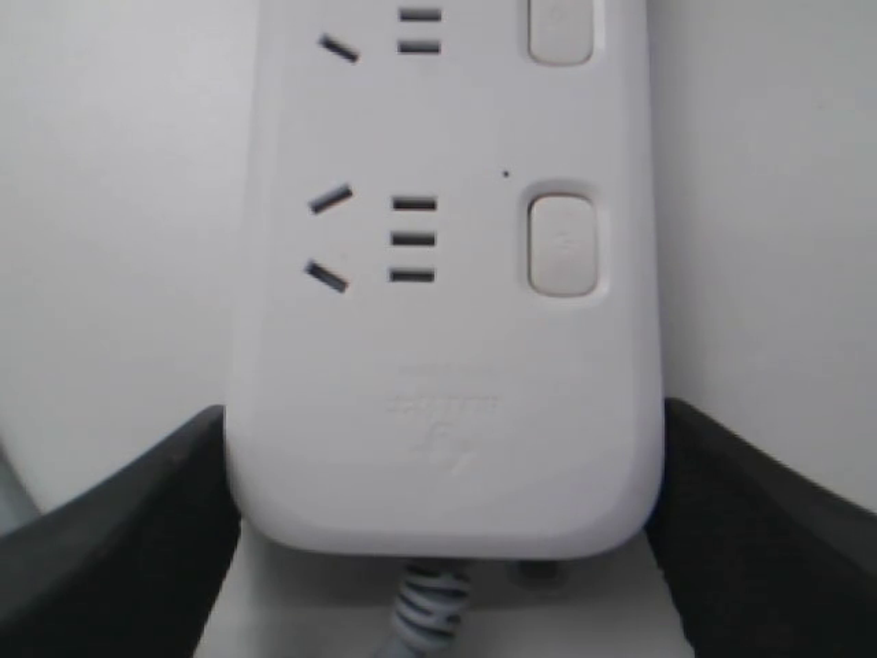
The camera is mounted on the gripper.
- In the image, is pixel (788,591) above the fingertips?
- no
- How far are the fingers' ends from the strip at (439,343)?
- 2.8 centimeters
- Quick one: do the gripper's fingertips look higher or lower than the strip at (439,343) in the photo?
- lower
